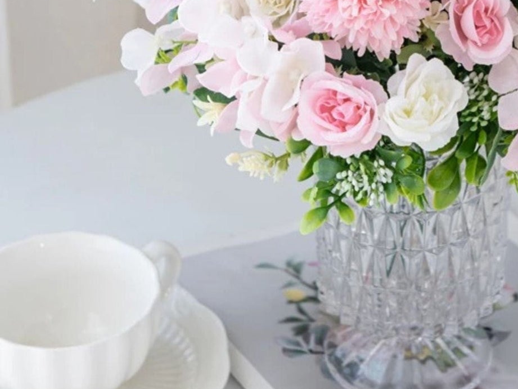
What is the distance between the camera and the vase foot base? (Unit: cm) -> 97.8
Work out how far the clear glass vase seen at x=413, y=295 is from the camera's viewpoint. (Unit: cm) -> 95.0
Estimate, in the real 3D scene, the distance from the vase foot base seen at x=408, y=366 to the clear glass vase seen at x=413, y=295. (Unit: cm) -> 4.7
